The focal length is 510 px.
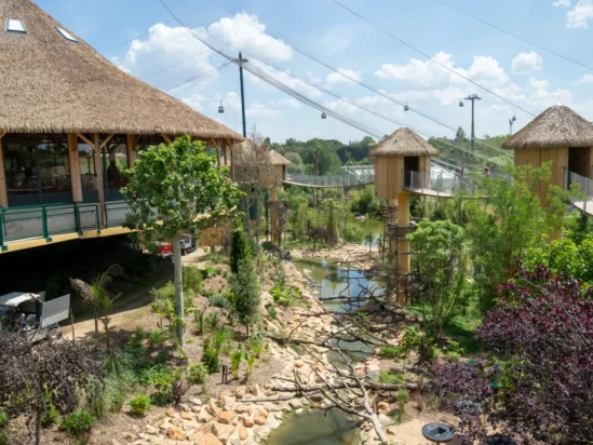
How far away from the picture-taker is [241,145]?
29947 millimetres

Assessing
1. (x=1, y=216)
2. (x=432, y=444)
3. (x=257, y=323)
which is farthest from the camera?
(x=257, y=323)

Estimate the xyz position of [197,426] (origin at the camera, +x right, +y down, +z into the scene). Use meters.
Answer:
(-2.19, 4.55, 11.76)

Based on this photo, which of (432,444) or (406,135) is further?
(406,135)

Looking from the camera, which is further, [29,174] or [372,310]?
[372,310]

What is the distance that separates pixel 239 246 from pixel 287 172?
2793 cm

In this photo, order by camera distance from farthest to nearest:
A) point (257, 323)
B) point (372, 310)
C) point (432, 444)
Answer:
point (372, 310)
point (257, 323)
point (432, 444)

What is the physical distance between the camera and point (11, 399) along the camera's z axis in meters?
8.86

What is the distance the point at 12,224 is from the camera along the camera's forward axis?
44.8 feet

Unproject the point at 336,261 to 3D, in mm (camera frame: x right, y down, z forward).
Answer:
(2394, 2301, 29911)

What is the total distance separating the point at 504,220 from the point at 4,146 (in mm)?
15776

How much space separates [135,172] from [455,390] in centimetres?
899

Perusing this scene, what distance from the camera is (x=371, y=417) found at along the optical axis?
1192 cm

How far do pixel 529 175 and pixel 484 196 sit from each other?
1841mm

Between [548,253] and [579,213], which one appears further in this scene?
[579,213]

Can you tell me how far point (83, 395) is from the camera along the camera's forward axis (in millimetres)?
10876

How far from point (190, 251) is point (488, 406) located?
16.2 metres

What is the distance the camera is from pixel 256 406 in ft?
42.8

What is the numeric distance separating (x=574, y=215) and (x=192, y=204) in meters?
13.1

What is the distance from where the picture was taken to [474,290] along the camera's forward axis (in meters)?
18.8

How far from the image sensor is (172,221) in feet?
41.9

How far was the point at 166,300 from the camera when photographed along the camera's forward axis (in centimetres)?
1561

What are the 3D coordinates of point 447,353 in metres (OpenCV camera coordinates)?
(4.60, 3.97, 15.28)
